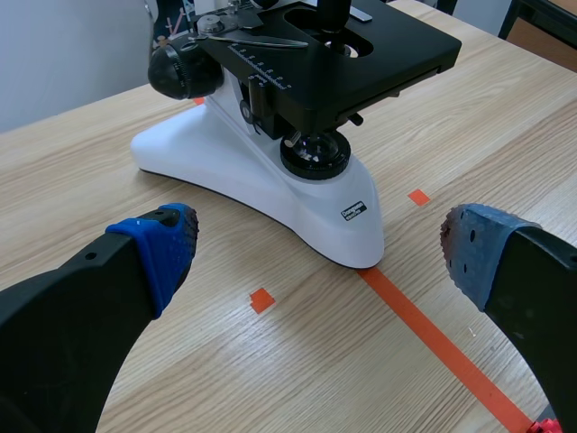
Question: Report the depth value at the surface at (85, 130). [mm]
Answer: 465 millimeters or so.

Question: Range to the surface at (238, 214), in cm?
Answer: Close to 38.5 centimeters.

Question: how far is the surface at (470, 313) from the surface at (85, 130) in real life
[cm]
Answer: Just about 50.3 centimeters.

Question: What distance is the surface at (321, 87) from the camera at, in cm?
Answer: Roughly 21.9 centimeters from the viewpoint.

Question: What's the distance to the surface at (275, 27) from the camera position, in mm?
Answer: It's roughly 263 millimeters from the lens.

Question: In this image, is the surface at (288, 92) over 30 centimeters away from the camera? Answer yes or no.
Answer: No.

